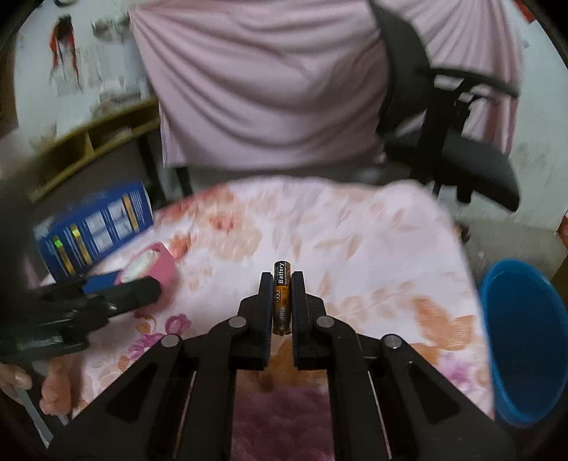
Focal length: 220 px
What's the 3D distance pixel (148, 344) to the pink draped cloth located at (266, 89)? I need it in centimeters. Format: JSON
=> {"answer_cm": 95.4}
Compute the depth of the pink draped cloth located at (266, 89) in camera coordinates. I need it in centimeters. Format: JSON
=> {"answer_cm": 79.8}
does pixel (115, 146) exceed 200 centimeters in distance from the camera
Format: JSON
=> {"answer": false}
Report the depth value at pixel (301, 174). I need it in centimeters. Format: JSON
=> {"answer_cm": 103.8}
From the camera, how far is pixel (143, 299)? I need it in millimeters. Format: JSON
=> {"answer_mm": 113}
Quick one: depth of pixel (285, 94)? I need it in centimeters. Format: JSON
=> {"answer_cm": 79.8}
